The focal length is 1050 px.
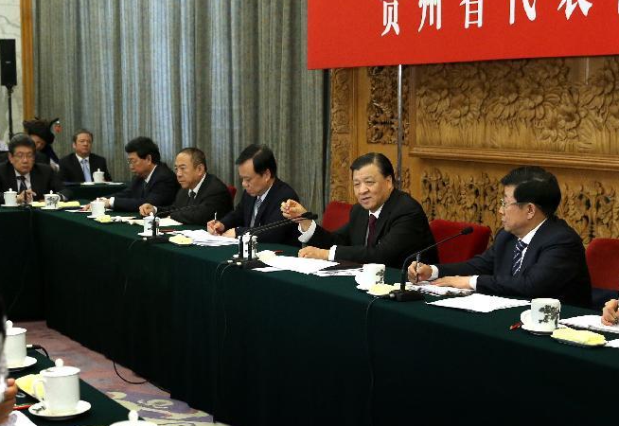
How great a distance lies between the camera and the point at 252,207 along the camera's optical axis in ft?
17.9

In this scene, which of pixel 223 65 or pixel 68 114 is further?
pixel 68 114

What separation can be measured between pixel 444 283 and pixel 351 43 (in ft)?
9.09

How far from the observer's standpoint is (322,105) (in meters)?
6.96

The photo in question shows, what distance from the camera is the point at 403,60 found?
5.82 metres

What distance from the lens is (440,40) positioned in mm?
5583

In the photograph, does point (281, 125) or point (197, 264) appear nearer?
point (197, 264)

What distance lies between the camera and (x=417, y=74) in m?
6.30

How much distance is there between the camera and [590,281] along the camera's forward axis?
12.6 feet

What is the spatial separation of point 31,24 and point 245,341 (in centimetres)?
896

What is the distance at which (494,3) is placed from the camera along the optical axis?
523cm

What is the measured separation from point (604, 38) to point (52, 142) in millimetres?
7213

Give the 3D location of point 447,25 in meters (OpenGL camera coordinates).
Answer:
(0.71, 0.98, -5.54)

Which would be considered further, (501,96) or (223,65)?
(223,65)

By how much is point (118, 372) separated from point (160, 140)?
4293 mm

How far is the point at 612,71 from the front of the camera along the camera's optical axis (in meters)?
5.07

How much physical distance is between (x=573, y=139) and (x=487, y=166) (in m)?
0.67

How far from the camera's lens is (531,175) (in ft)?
12.4

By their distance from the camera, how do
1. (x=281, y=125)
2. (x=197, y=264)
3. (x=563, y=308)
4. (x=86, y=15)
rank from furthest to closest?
1. (x=86, y=15)
2. (x=281, y=125)
3. (x=197, y=264)
4. (x=563, y=308)

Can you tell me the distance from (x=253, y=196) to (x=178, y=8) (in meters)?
3.90

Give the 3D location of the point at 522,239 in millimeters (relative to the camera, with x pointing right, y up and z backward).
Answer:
(770, -94, -3836)

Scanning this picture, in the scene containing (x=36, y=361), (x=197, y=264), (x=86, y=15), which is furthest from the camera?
(x=86, y=15)

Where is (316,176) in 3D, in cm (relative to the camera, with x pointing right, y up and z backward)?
(5, 24, -703)
